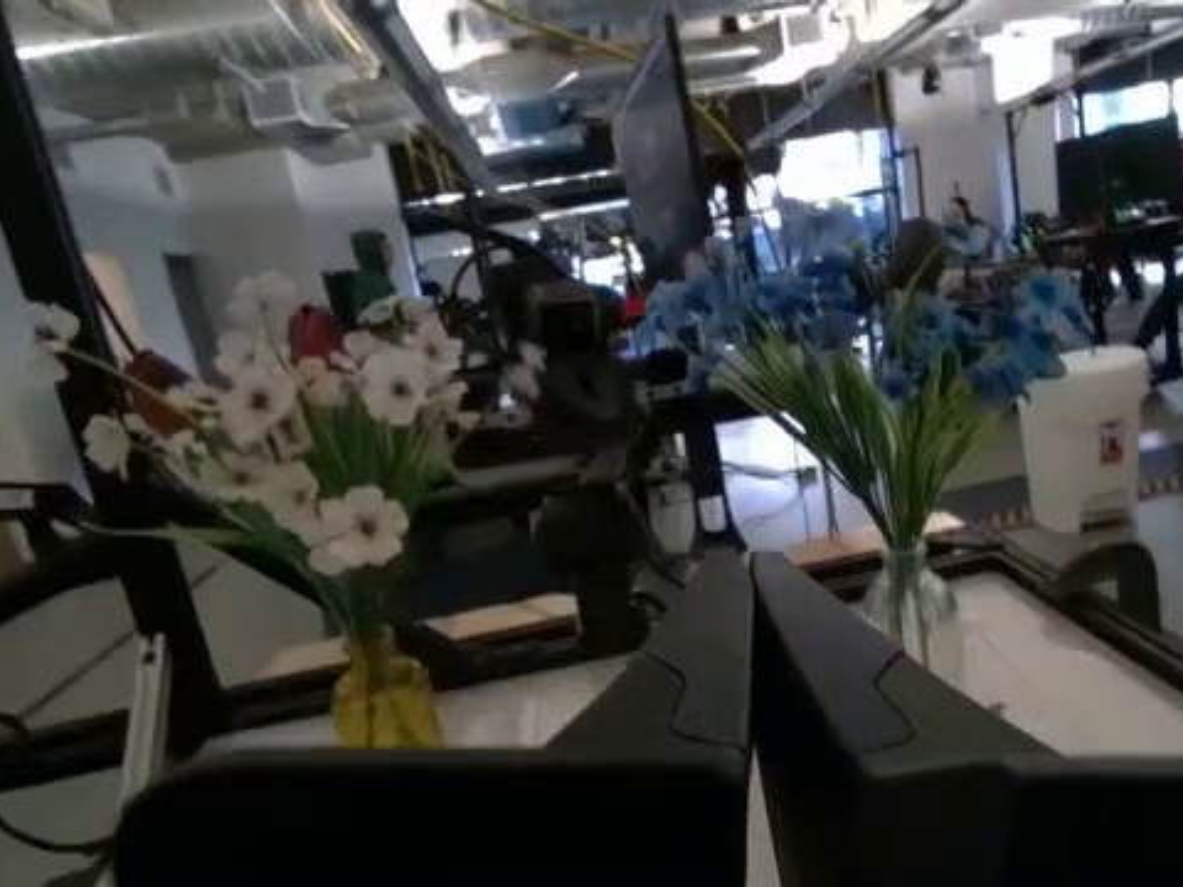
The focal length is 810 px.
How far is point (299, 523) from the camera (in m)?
0.412
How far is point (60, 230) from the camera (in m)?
0.594
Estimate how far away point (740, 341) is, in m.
0.462
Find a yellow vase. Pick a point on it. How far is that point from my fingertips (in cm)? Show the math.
Where the fingertips would meet: pixel (749, 585), depth: about 10.9 cm
Yellow vase: pixel (383, 698), depth: about 50.9 cm
Ahead = object depth - fingertip depth = 50.9 - 10.9 = 40.0 cm
Right of the fingertips: about -19.4 cm
Down from the fingertips: about 14.1 cm
Straight-line distance = sqrt(ahead^2 + right^2 + down^2) = sqrt(40.0^2 + (-19.4)^2 + 14.1^2) = 46.6 cm
